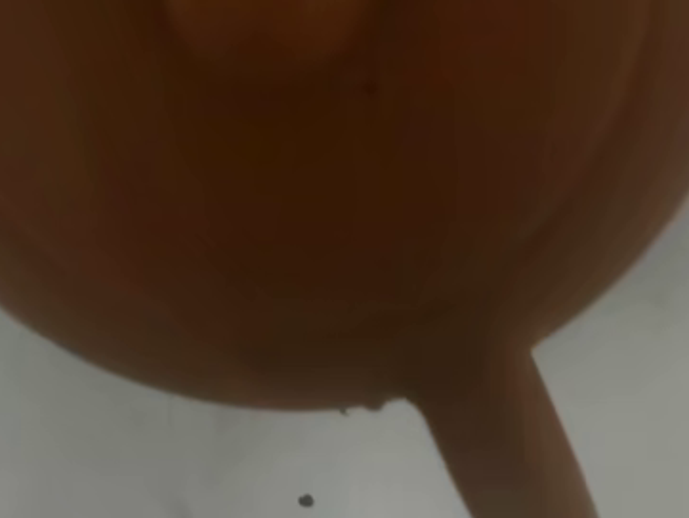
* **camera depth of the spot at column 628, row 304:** 0.173 m
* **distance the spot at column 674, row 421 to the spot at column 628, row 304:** 0.021 m
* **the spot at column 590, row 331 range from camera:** 0.175 m
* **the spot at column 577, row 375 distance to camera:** 0.177 m
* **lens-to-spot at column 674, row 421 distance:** 0.179 m
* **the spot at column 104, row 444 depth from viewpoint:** 0.185 m
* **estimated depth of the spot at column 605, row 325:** 0.174 m
